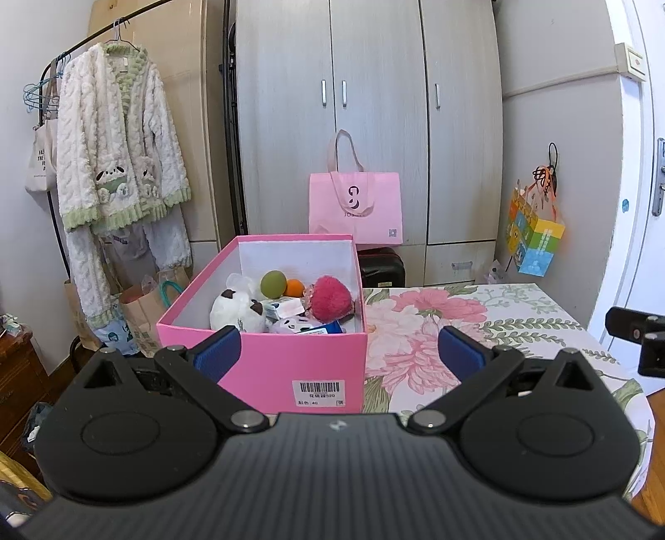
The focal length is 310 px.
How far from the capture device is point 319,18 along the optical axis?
2.880 feet

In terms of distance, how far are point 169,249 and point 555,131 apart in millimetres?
1501

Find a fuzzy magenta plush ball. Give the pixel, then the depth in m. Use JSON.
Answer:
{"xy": [331, 297], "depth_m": 0.422}

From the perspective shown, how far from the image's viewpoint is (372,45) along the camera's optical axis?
0.93 metres

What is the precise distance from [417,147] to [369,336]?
2.851 ft

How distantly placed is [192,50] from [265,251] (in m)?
1.05

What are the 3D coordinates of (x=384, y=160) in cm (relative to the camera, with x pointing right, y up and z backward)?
(17.7, 35.0, -108.7)

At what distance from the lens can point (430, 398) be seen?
310 mm

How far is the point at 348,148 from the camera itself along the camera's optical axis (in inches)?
41.86

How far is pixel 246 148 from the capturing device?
3.406ft

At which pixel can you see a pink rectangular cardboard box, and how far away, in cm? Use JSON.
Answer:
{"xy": [265, 374], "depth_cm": 27.0}

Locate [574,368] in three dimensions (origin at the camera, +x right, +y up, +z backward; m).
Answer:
(0.073, -0.034, -0.070)

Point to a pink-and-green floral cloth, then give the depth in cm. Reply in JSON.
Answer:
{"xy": [477, 319], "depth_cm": 45.2}

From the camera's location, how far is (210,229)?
1.24 metres

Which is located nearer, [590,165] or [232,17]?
[590,165]

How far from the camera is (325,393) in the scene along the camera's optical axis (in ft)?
0.91

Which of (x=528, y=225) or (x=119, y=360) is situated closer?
(x=119, y=360)

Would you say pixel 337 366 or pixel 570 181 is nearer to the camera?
pixel 337 366

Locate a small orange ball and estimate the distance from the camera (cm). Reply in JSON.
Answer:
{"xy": [294, 286], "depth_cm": 48.4}

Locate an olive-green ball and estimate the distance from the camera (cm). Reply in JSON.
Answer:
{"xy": [273, 283], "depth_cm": 46.2}

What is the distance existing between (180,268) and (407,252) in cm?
93.0

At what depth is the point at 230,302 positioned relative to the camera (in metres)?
0.37

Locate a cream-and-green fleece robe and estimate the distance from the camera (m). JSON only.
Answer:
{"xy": [116, 145], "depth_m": 0.744}
